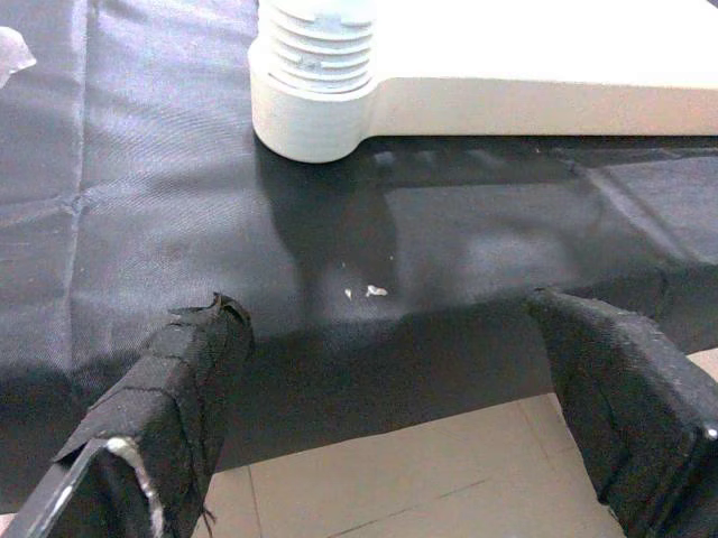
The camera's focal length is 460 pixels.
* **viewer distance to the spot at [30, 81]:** 8.7 inches
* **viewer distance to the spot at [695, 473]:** 2.4 inches
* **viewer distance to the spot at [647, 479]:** 2.7 inches
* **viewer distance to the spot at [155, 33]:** 10.3 inches
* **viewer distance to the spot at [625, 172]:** 10.7 inches
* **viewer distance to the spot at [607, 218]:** 9.5 inches
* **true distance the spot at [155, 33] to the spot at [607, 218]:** 10.7 inches
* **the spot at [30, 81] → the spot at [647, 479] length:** 11.1 inches
